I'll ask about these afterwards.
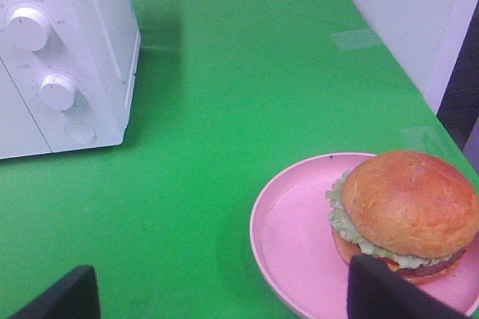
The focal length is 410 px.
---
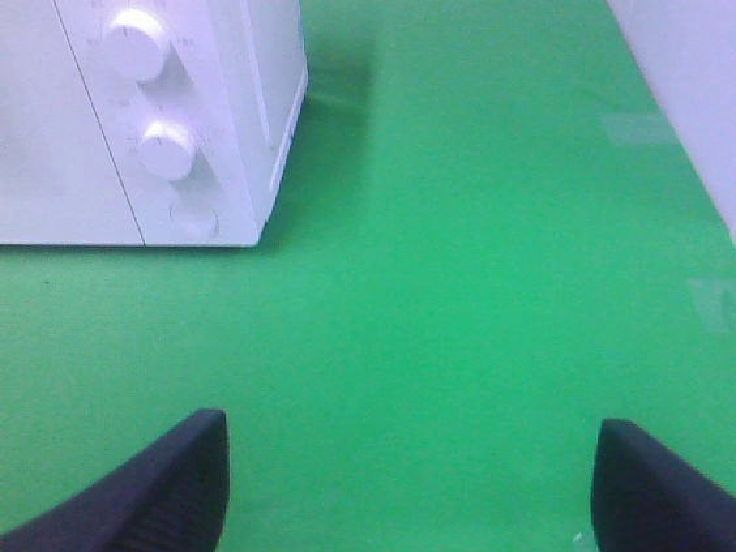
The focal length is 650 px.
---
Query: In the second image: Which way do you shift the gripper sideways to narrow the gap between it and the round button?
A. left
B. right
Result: A. left
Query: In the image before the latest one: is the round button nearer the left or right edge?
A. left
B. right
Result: A. left
